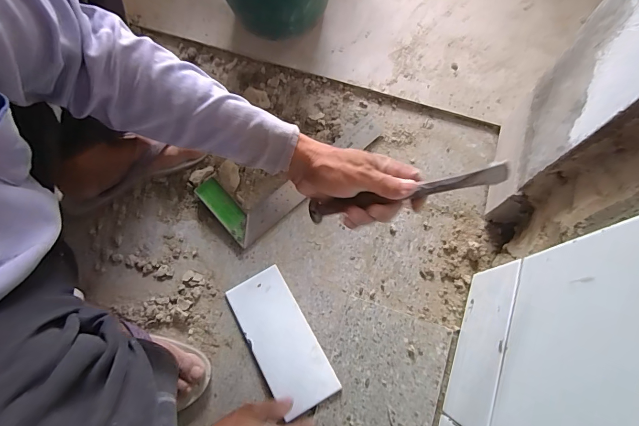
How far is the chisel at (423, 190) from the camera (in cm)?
36.7
